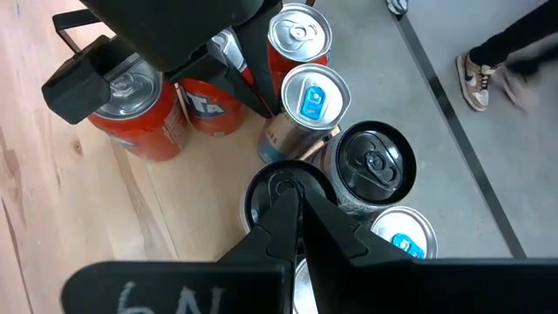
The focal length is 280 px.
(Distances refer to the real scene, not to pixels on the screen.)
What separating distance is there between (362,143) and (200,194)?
190mm

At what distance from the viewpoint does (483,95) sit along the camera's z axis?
147.1 cm

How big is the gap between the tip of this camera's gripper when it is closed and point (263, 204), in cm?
5.3

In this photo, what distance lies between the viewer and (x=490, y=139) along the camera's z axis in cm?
146.6

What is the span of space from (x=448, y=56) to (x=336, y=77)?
168.8 centimetres

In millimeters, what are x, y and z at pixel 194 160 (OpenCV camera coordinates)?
(-89, 6, 308)

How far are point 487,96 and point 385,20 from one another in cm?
67.5

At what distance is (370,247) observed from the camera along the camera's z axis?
0.063 metres

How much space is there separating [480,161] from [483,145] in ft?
0.313

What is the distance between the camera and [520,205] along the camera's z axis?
1.409 metres

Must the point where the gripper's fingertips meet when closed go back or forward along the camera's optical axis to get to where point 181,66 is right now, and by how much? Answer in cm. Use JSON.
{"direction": "forward", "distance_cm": 3.6}

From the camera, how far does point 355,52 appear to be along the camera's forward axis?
1.440 m

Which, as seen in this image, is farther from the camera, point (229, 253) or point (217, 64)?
point (217, 64)

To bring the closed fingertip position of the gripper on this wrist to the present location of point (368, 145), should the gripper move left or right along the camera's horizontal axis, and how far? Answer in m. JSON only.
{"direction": "right", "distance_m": 0.047}

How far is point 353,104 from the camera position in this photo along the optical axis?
1.366m

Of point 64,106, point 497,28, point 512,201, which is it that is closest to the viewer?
point 64,106

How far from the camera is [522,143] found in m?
1.499

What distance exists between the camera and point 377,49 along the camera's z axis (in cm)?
147.0

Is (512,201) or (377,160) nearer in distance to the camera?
(377,160)

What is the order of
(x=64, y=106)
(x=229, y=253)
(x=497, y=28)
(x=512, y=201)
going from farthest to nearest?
(x=497, y=28), (x=512, y=201), (x=64, y=106), (x=229, y=253)

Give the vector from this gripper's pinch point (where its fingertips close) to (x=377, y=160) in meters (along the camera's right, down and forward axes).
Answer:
(0.052, -0.015, 0.066)

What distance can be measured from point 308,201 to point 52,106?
134mm

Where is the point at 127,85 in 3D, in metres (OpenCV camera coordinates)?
(-0.101, -0.047, 0.190)

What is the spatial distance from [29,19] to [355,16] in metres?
1.471

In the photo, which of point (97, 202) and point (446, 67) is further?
point (446, 67)

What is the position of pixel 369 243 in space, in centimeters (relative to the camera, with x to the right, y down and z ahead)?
(2.1, 2.1, 6.5)

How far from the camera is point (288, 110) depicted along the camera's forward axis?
19.6 cm
